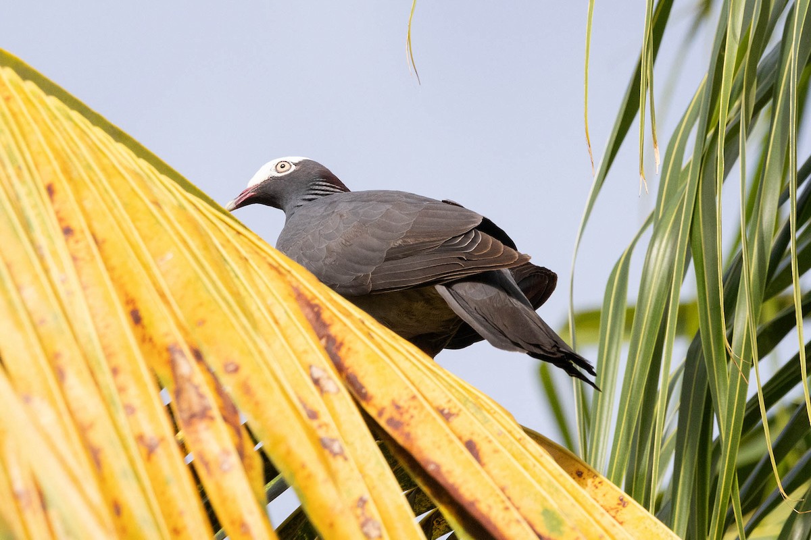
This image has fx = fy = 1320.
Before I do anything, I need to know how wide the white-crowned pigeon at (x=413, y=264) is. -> About 9.8 centimetres.
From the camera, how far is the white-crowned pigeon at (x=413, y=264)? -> About 94.0 centimetres.
